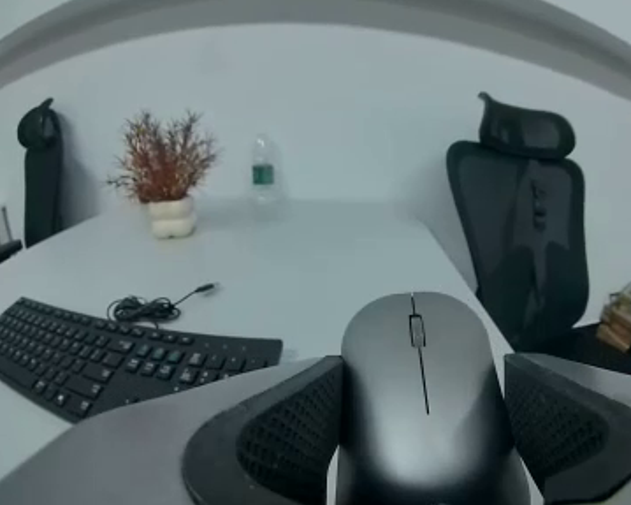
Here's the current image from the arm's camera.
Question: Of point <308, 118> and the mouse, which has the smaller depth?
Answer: the mouse

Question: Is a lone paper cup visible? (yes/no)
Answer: no

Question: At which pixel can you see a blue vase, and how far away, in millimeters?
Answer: not in this picture

